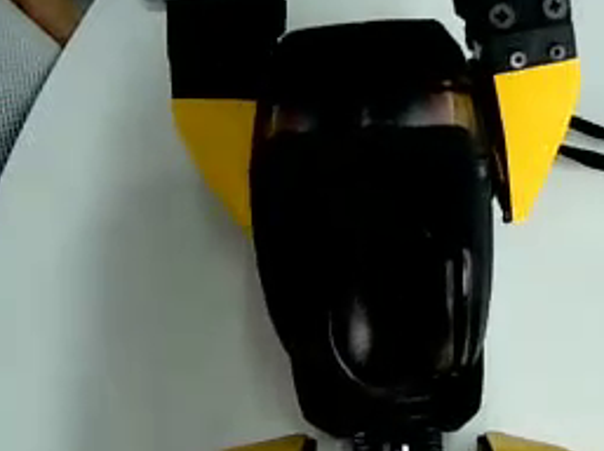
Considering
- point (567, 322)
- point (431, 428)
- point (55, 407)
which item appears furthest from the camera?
point (55, 407)

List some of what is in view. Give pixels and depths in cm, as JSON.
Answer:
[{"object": "case", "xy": [374, 261], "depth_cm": 7.7}]

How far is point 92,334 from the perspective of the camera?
6.44 inches

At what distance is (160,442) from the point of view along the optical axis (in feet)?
0.46

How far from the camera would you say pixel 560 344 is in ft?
0.42

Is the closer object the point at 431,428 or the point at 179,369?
the point at 431,428

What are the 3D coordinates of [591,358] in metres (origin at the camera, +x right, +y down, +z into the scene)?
(0.083, 0.040, 0.124)

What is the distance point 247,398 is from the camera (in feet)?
0.47

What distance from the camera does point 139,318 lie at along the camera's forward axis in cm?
16.3

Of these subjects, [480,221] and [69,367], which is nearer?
[480,221]

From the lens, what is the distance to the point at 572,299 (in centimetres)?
13.5

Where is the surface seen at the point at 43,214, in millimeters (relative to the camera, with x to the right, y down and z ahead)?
(-115, -4, 199)

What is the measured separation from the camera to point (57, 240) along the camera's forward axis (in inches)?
7.48

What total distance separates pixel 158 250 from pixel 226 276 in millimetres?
30

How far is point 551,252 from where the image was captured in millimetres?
145

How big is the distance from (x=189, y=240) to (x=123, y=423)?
0.07 meters

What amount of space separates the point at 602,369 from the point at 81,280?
0.18m

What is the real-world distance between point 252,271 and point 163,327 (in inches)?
1.42
